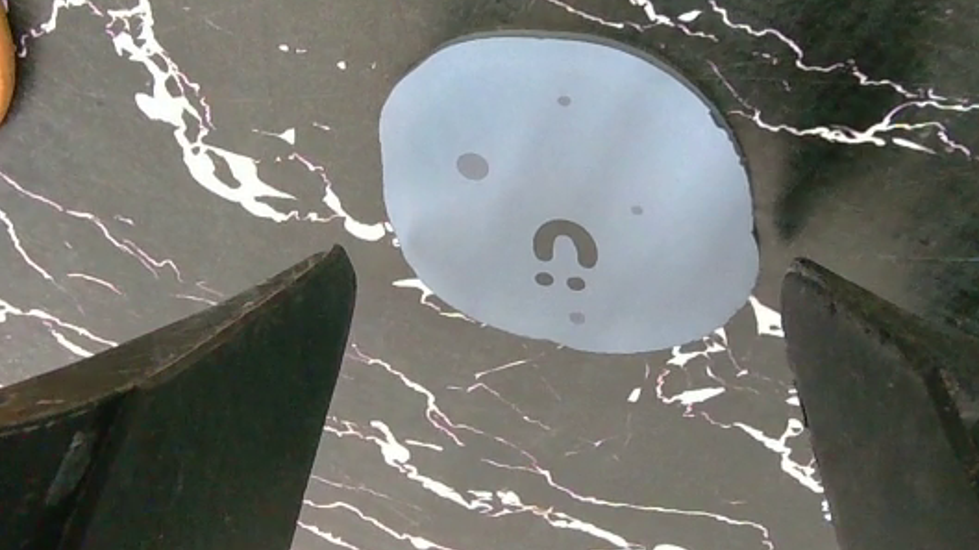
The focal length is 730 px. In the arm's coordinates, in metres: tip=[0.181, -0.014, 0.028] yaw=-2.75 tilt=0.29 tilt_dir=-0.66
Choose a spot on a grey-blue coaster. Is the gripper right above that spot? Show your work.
Grey-blue coaster: at (567, 186)
Going straight down, the gripper lands at: (573, 223)
Gap right in the picture ≈ -0.001 m
Gap up in the picture ≈ 0.011 m
Picture right, in the arm's axes = (cos(yaw), sin(yaw)) = (cos(-2.75), sin(-2.75)) = (-0.924, -0.382)
Picture up, in the arm's axes = (-sin(yaw), cos(yaw)) = (0.382, -0.924)
Move = gap right * picture right + gap up * picture up = -0.001 * (-0.924, -0.382) + 0.011 * (0.382, -0.924) = (0.005, -0.010) m
Goal = tip + move = (0.181, -0.014) + (0.005, -0.010) = (0.186, -0.024) m
Distance to move = sqrt(0.005^2 + (-0.010)^2) = 0.011 m
Lined up (within 0.02 m)? 0.011 < 0.02, so yes
